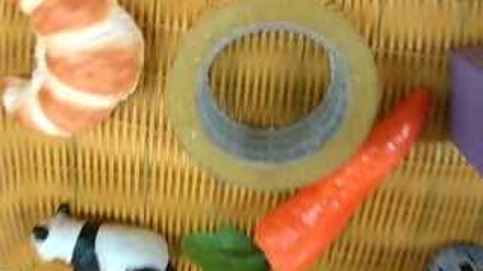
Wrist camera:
In the camera image, which one lacks the other on its right side: the toy panda or the tape?
The tape

After exchanging the two side halves of this picture, would the right half contain the croissant?
Yes

Stitching this image onto the left end of a panorama, would the croissant sit nearer the stitch line than the far edge?
No

If you extend the line from the toy panda through the tape beyond the tape, does it keep heading left or right horizontally?
Right

